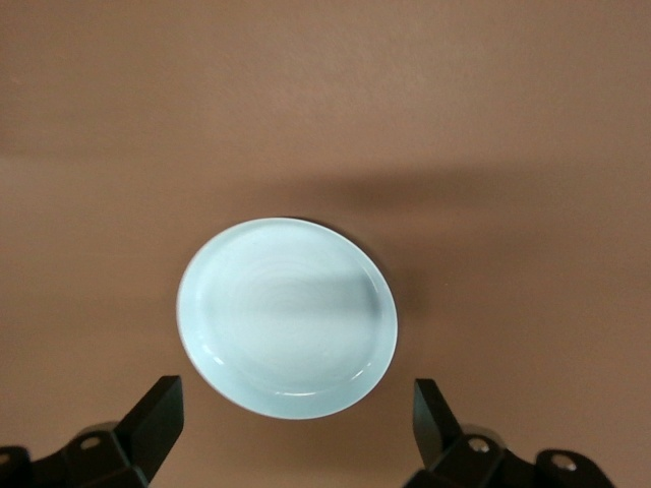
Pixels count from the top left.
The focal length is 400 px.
sideways move needed to align with the plate seen at column 287, row 318, in millimetres? Number only. Use signs: + is right. Answer: -23
Along the gripper's pointing direction, how far is the fingertip plane from the plate seen at column 287, row 318, in millimetres? Number only. Answer: 175
